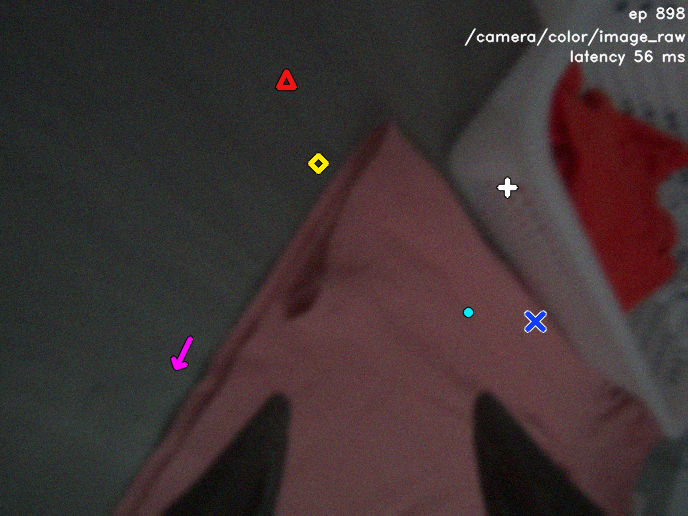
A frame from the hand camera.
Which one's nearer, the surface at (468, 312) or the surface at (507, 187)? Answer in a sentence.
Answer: Measured from the camera, the closer of the surface at (468, 312) and the surface at (507, 187) is the surface at (507, 187).
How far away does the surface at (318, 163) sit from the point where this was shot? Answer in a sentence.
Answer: Looking through the camera, the surface at (318, 163) is about 190 mm away.
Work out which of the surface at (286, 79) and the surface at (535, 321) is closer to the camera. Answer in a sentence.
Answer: Measured from the camera, the closer of the surface at (286, 79) and the surface at (535, 321) is the surface at (286, 79).
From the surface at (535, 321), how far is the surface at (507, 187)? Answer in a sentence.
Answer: A straight line from the surface at (535, 321) to the surface at (507, 187) would be 167 mm long.
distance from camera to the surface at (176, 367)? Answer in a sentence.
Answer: The distance from the camera to the surface at (176, 367) is 174 mm.
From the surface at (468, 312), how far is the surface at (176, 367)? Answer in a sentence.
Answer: distance from the surface at (468, 312) to the surface at (176, 367) is roughly 218 mm
